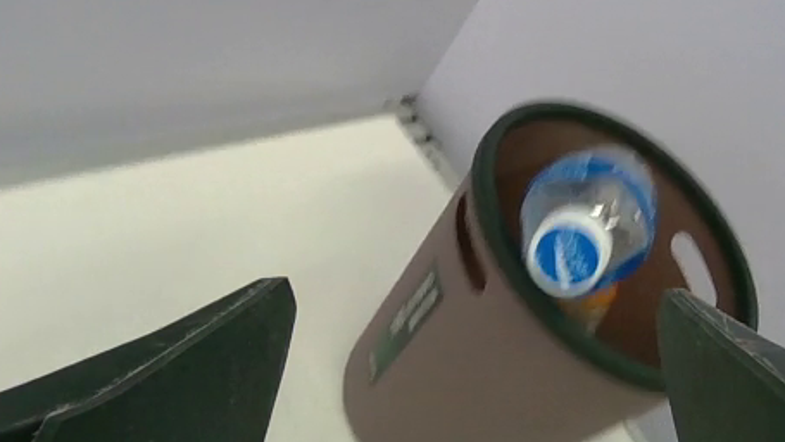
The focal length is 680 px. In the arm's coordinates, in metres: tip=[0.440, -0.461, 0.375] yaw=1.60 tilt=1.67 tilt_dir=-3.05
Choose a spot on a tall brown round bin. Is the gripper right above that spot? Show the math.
Tall brown round bin: pixel (473, 380)
Spot straight below the gripper: below the image
Offset right in the image: about 0.101 m
Offset up in the image: about 0.112 m
Image right, in the arm's axes = (cos(yaw), sin(yaw)) = (cos(1.60), sin(1.60)) = (-0.029, 1.000)
Image up, in the arm's axes = (-sin(yaw), cos(yaw)) = (-1.000, -0.029)
Move = offset right * image right + offset up * image up = 0.101 * (-0.029, 1.000) + 0.112 * (-1.000, -0.029) = (-0.115, 0.098) m
Goal = tip + move = (0.440, -0.461) + (-0.115, 0.098) = (0.325, -0.363) m
Length of the move = sqrt((-0.115)^2 + 0.098^2) = 0.151 m
Lined up (within 0.02 m)? 0.151 >= 0.02, so no
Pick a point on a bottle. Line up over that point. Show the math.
Bottle: pixel (577, 247)
Spot straight below the gripper: below the image
Offset right in the image: about 0.066 m
Offset up in the image: about 0.084 m
Image right, in the arm's axes = (cos(yaw), sin(yaw)) = (cos(1.60), sin(1.60)) = (-0.029, 1.000)
Image up, in the arm's axes = (-sin(yaw), cos(yaw)) = (-1.000, -0.029)
Move = offset right * image right + offset up * image up = 0.066 * (-0.029, 1.000) + 0.084 * (-1.000, -0.029) = (-0.086, 0.064) m
Goal = tip + move = (0.440, -0.461) + (-0.086, 0.064) = (0.354, -0.397) m
Length of the move = sqrt((-0.086)^2 + 0.064^2) = 0.107 m
Lined up to begin with (within 0.02 m)? 0.107 >= 0.02, so no
